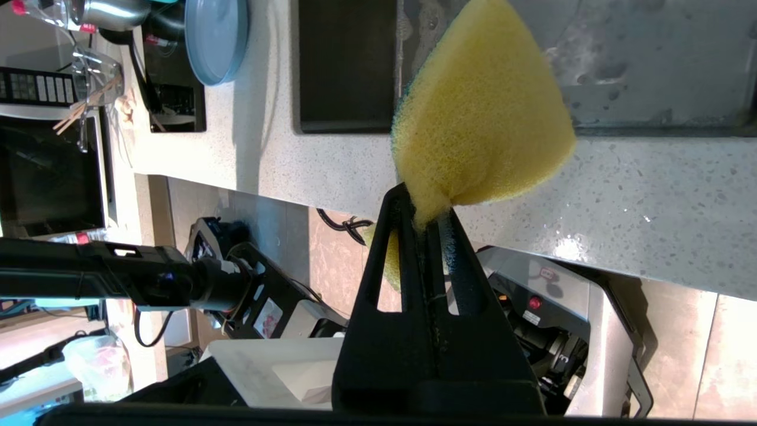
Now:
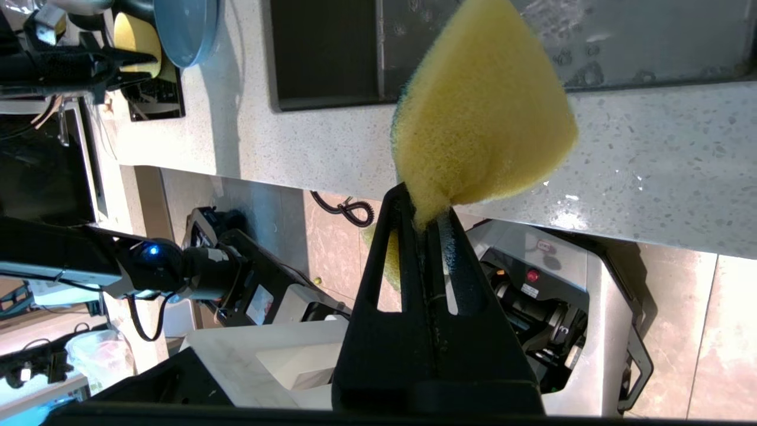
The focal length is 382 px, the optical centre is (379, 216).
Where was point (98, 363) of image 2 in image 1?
[94, 369]
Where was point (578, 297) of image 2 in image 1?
[579, 327]
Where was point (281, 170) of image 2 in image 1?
[299, 189]
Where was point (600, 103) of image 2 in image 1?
[611, 148]
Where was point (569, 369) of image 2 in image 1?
[568, 399]
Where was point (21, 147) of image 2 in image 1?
[37, 150]
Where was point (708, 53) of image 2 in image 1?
[711, 102]
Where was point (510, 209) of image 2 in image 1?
[522, 240]
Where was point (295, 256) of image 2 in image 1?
[297, 271]
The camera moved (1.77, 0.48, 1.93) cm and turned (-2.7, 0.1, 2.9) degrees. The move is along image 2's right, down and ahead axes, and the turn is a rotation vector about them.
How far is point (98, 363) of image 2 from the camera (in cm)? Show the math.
In image 1: (94, 369)
Lens distortion: small
With the camera's turn undone = (94, 369) rotated by (2.7, -0.1, -2.9) degrees = (106, 363)
Parallax in x = 106 − 98 = 8 px, too small to triangulate
Estimated depth ≈ 146.3 cm
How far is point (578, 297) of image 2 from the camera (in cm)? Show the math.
In image 1: (579, 327)
Lens distortion: small
With the camera's turn undone = (579, 327) rotated by (2.7, -0.1, -2.9) degrees = (581, 298)
Parallax in x = 581 − 578 = 3 px, too small to triangulate
Estimated depth ≈ 90.9 cm
